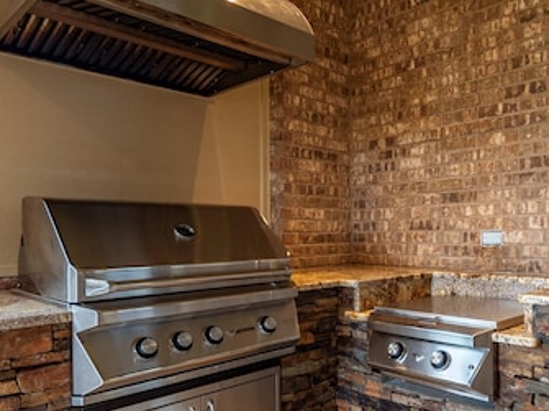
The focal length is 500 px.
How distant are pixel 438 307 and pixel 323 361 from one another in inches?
24.4

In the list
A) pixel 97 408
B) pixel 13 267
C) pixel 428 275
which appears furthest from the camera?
pixel 428 275

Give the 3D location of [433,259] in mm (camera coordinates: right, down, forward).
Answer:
(980, 333, 2940)

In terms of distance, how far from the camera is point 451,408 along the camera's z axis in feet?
6.47

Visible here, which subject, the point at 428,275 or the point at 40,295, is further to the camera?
the point at 428,275

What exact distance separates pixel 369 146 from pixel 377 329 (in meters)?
1.52

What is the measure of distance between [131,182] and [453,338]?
1649 millimetres

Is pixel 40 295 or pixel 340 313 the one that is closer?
pixel 40 295

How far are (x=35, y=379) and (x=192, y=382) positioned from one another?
1.75 ft

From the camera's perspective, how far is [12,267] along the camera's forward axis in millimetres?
2206

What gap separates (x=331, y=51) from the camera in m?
3.43

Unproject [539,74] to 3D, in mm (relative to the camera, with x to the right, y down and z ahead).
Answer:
(1395, -689, 2480)

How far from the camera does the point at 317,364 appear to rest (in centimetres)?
237

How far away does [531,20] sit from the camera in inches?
99.4

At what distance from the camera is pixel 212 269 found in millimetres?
1998

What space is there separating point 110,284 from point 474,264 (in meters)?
1.95

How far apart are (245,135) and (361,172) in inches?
35.9

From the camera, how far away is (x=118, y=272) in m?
1.78

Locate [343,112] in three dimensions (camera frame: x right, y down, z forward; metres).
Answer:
(0.50, -0.65, 3.49)

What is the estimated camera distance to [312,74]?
3.31m

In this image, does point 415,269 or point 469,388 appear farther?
point 415,269

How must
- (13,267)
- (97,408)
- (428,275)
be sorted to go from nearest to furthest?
(97,408) < (13,267) < (428,275)

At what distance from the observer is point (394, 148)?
3211 mm
